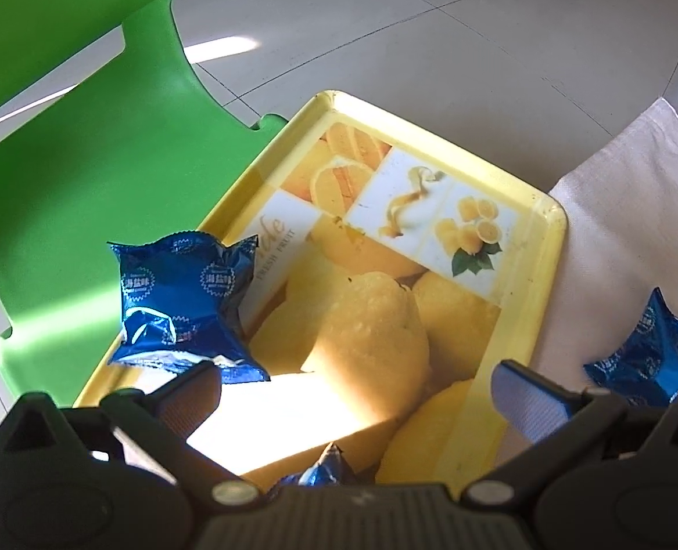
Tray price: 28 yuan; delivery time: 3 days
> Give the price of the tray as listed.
28 yuan
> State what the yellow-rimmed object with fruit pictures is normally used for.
Carrying or serving food and drinks
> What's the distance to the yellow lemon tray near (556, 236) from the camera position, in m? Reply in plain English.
Seen from the camera, the yellow lemon tray near (556, 236) lies at a depth of 0.299 metres.
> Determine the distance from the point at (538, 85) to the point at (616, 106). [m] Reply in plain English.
Between the point at (538, 85) and the point at (616, 106), the distance is 0.245 metres.
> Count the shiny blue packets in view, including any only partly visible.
Three packets
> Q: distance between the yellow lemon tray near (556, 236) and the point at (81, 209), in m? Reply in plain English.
The actual distance between the yellow lemon tray near (556, 236) and the point at (81, 209) is close to 0.376 metres.
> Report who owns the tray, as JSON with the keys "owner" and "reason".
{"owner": null, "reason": "The photo can't show who owns the tray."}
